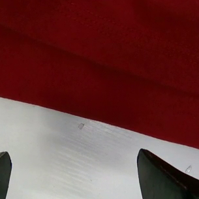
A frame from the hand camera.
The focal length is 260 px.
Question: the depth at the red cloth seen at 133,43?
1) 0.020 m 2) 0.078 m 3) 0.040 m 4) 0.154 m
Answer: 4

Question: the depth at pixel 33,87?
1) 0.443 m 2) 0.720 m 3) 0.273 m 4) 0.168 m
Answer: 4

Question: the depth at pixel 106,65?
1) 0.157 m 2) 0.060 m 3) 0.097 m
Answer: 1

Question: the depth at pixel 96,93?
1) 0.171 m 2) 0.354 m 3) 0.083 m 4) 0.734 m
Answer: 1

